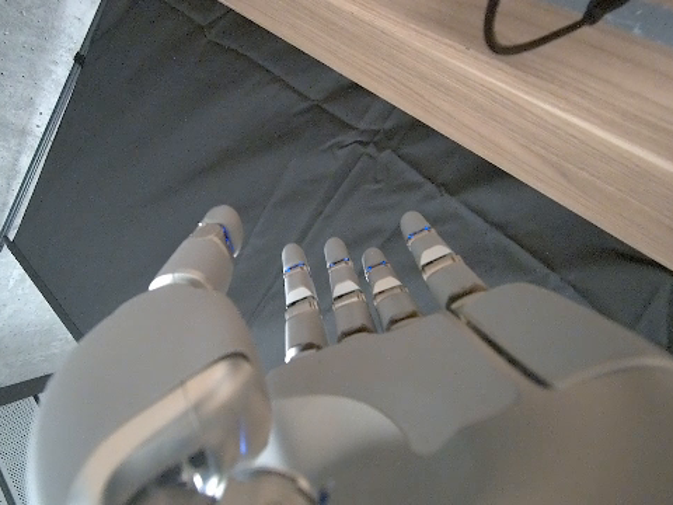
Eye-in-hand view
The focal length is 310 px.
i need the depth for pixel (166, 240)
roughly 25.2 inches
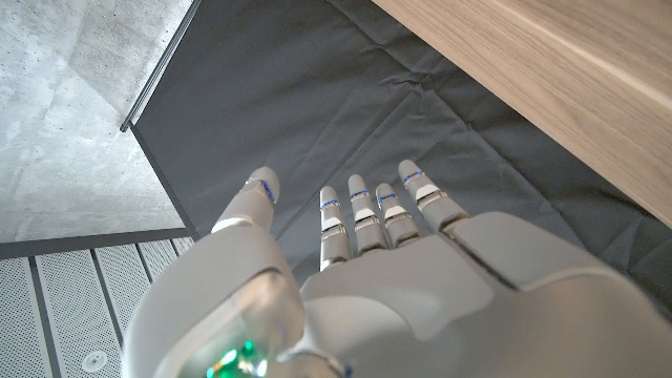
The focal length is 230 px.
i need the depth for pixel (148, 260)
roughly 53.6 inches
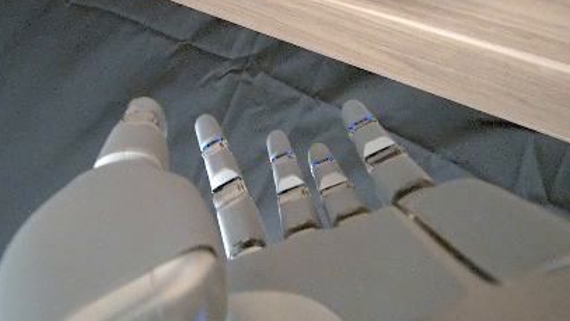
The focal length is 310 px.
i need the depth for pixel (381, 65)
roughly 14.8 inches
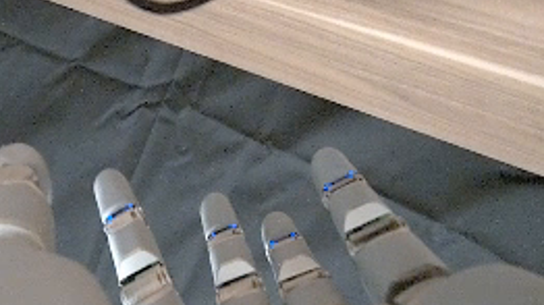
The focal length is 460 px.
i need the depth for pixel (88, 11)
roughly 19.2 inches
